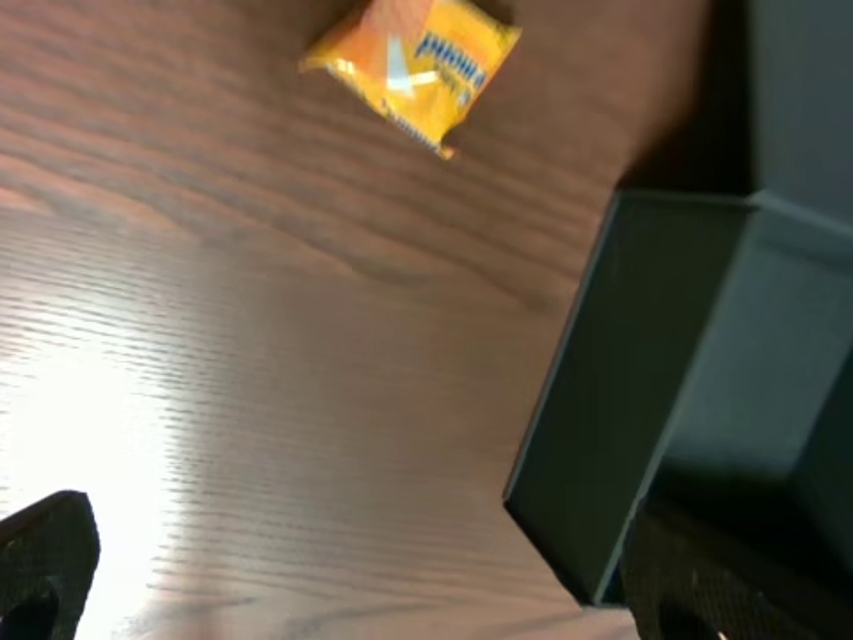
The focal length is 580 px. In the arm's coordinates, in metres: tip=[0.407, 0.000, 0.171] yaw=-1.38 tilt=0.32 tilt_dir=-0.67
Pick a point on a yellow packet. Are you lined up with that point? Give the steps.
Yellow packet: pixel (420, 79)
Spot straight below the gripper: (258, 300)
Offset right in the picture ≈ 0.063 m
Offset up in the picture ≈ 0.092 m
Picture right, in the arm's axes = (cos(yaw), sin(yaw)) = (cos(-1.38), sin(-1.38)) = (0.190, -0.982)
Picture up, in the arm's axes = (-sin(yaw), cos(yaw)) = (0.982, 0.190)
Move = offset right * picture right + offset up * picture up = 0.063 * (0.190, -0.982) + 0.092 * (0.982, 0.190) = (0.102, -0.044) m
New position = tip + move = (0.407, 0.000) + (0.102, -0.044) = (0.509, -0.044) m
Length of the move = sqrt(0.102^2 + (-0.044)^2) = 0.111 m
Lined up (within 0.02 m)? 0.111 >= 0.02, so no
